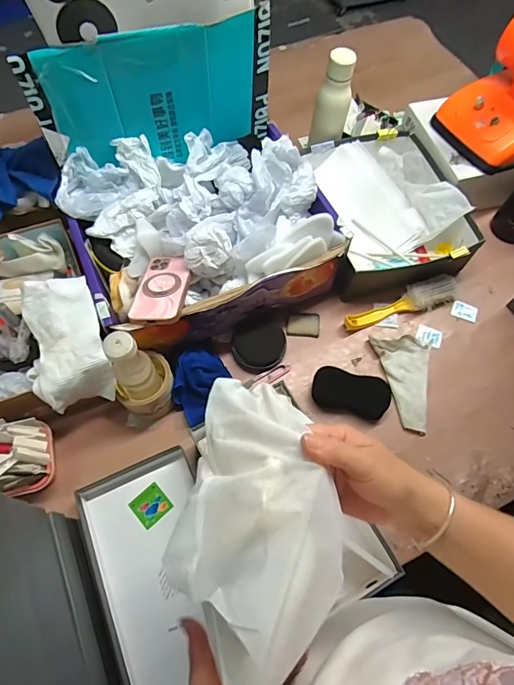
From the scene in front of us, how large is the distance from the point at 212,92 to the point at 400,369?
0.537 meters

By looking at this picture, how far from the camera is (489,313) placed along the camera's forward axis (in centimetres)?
78.0

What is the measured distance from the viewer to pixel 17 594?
0.392 meters

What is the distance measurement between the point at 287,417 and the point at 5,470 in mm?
423

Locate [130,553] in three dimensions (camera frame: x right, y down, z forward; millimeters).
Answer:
(-186, 309, 611)

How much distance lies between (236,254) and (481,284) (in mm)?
498

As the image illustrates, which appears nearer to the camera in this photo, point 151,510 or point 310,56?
point 151,510

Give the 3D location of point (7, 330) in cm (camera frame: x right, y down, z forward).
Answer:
(-37.8, -1.8, 63.5)

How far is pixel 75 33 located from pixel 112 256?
28.4 cm

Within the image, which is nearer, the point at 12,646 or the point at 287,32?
the point at 12,646

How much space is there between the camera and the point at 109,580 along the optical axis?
571mm

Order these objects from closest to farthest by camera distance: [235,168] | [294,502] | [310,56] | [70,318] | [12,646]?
[294,502], [12,646], [70,318], [235,168], [310,56]

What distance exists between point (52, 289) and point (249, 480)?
16.56 inches

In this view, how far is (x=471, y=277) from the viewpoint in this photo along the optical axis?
2.603 feet

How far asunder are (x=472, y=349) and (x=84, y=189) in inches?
28.27

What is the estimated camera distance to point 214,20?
0.566 m

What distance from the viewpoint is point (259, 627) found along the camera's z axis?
0.285 m

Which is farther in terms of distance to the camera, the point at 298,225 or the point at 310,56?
the point at 310,56

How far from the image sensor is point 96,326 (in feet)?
1.923

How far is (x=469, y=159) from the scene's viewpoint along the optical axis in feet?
2.578

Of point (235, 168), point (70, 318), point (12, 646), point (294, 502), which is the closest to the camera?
point (294, 502)

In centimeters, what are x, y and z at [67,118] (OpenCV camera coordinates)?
(-27.8, -33.0, 61.7)

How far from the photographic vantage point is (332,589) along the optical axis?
0.319 metres
